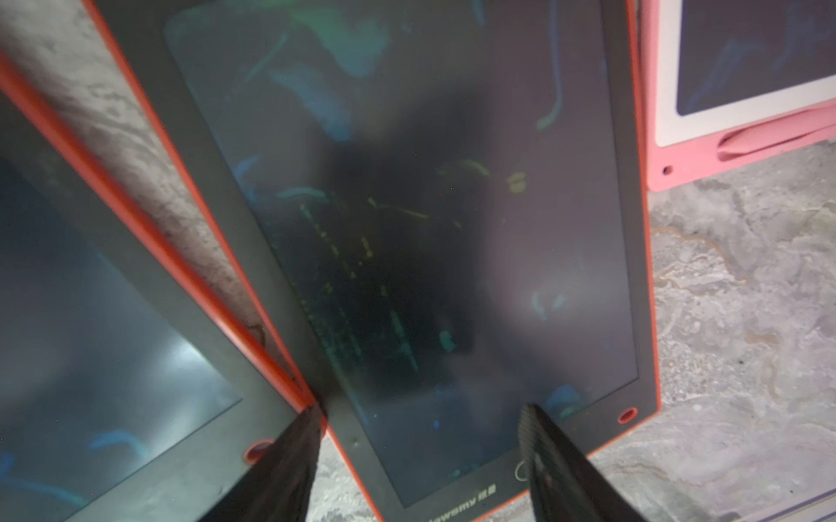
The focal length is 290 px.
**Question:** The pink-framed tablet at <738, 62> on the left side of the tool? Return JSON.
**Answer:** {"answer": false}

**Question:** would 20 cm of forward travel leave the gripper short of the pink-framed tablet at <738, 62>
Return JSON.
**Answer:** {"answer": false}

